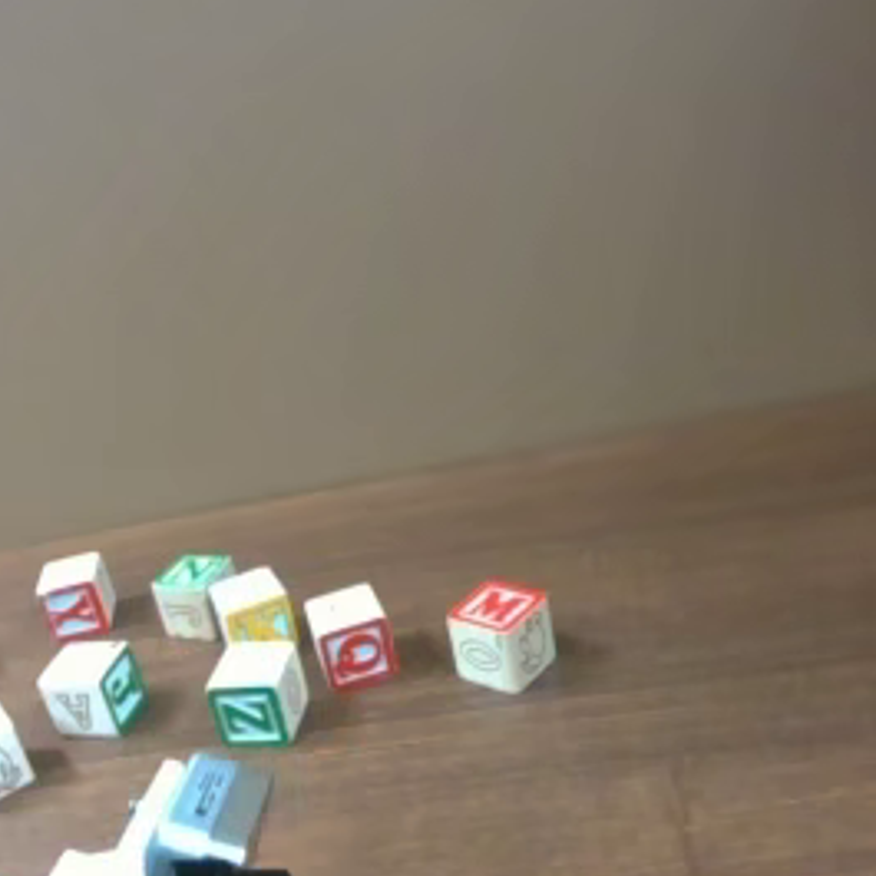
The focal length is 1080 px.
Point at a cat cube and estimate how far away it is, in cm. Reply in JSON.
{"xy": [504, 639], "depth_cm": 41.9}
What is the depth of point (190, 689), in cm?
48.1
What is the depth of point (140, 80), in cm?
55.0
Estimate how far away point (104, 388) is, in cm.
62.4
